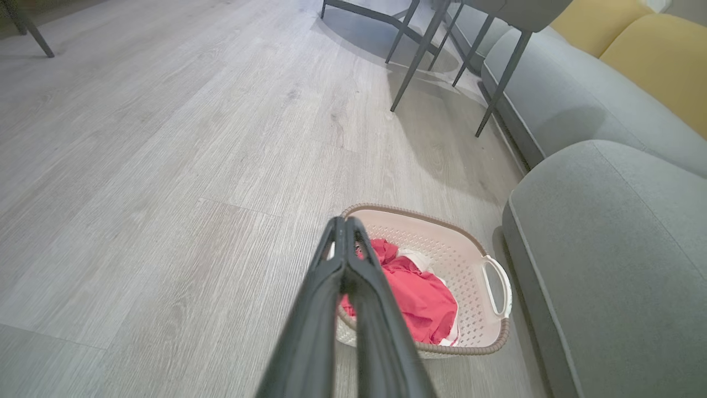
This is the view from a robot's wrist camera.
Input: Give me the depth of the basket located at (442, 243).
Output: 54.1 centimeters or so.
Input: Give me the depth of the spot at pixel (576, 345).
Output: 42.7 centimeters or so.
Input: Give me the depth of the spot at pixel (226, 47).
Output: 103.3 centimeters or so.
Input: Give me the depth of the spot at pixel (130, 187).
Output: 55.9 centimeters or so.
